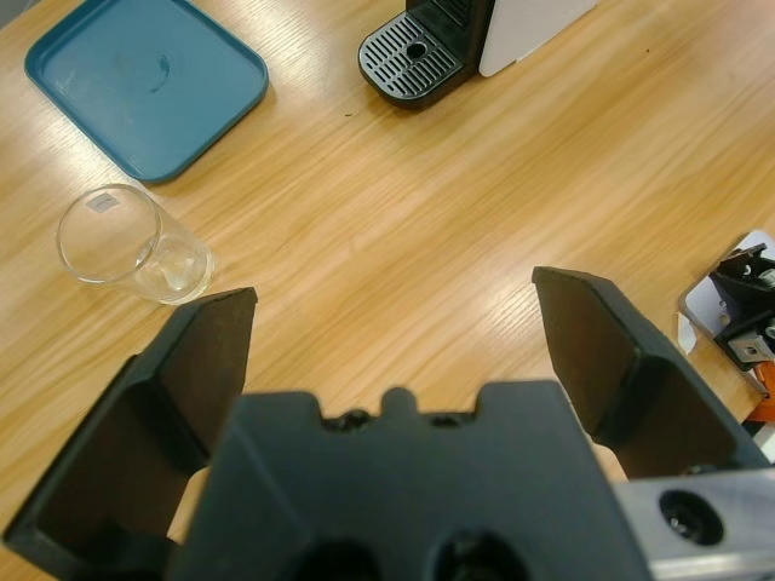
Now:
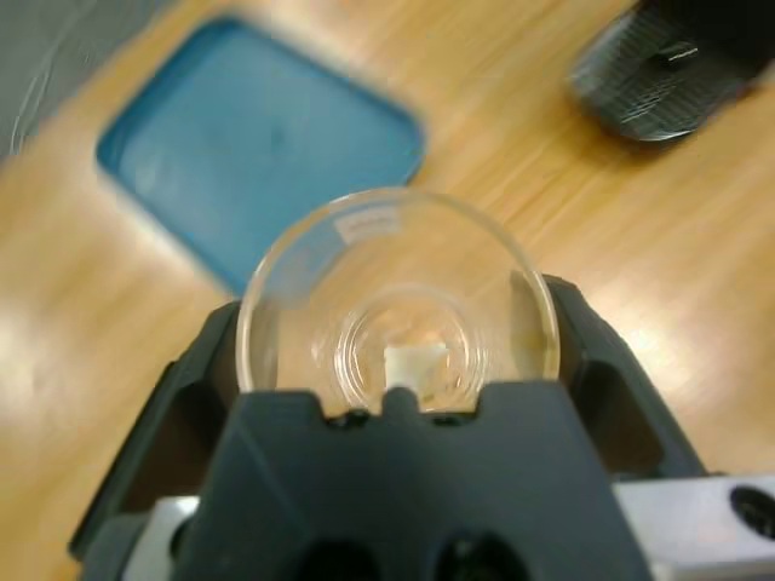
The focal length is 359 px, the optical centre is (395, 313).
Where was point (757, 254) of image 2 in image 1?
[459, 176]
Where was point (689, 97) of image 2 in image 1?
[426, 72]
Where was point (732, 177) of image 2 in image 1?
[455, 129]
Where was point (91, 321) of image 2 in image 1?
[12, 189]
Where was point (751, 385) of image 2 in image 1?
[440, 250]
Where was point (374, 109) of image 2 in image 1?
[238, 55]
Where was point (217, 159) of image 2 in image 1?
[118, 77]
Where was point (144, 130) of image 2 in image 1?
[65, 51]
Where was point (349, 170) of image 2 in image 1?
[215, 95]
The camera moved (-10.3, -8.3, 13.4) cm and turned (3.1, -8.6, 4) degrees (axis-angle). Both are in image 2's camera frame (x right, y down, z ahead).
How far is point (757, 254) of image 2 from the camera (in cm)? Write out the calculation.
Same point in image 1: (459, 176)
Lens distortion: too large to triangulate
Depth by eye: about 20.0 cm
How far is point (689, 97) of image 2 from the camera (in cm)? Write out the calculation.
Same point in image 1: (426, 72)
Lens distortion: small
Corrected for the turn = (426, 72) rotated by (-3.1, 8.6, -4) degrees = (463, 91)
Disparity in x = 463 - 689 = -226 px
Pixels from centre = 463 - 395 = 68 px
Depth = (focal length * move right - pixels from centre * move ahead) / disparity = (359 * (-10.3) - 68 * 13.4) / (-226) = (-3697.7 - 911.2) / (-226) = -4608.9 / (-226) = 20.4 cm
